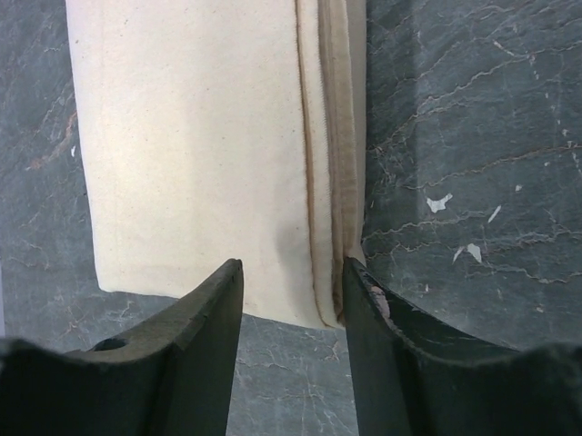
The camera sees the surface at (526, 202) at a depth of 0.149 metres.
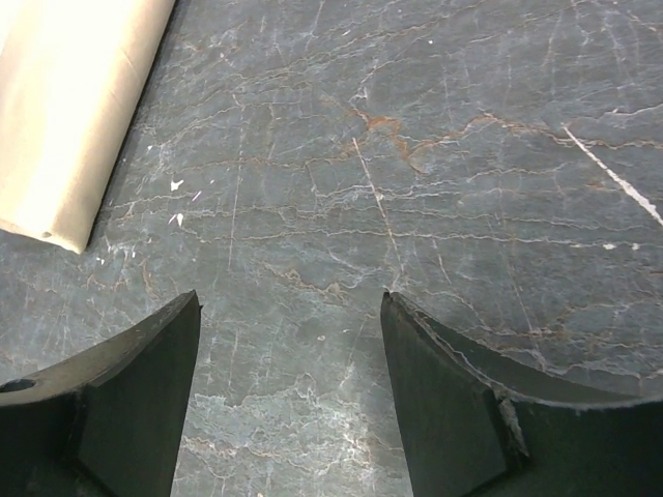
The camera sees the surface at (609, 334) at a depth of 0.153 metres.
